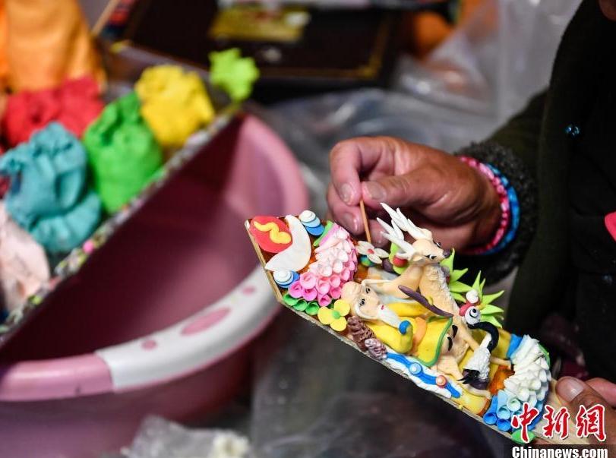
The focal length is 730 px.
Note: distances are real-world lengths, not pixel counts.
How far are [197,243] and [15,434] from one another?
1.30 ft

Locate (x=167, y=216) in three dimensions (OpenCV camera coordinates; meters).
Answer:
(-0.20, -0.02, 1.05)

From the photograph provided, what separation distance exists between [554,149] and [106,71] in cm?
63

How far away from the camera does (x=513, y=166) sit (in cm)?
63

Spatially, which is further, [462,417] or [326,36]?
[326,36]

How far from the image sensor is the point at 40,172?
75cm

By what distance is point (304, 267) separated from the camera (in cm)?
49

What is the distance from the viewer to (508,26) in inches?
38.9

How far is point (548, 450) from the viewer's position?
50 cm

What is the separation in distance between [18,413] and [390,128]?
0.65 m

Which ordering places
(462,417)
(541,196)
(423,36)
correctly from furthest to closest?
(423,36) → (462,417) → (541,196)

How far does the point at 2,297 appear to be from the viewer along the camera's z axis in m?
0.72

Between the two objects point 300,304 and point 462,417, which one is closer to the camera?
point 300,304

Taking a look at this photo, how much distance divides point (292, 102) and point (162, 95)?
289 mm

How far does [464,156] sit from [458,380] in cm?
24

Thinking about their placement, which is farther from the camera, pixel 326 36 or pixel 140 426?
pixel 326 36

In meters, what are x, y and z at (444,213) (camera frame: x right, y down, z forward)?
(0.11, -0.01, 0.60)

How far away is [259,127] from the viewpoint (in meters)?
0.96

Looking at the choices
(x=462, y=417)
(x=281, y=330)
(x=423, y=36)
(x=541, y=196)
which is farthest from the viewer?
(x=423, y=36)

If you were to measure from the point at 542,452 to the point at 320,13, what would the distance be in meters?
0.88

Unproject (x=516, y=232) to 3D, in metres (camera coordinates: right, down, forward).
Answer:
(0.18, 0.00, 0.64)

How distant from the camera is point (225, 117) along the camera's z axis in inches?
35.9

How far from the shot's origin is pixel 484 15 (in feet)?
3.69
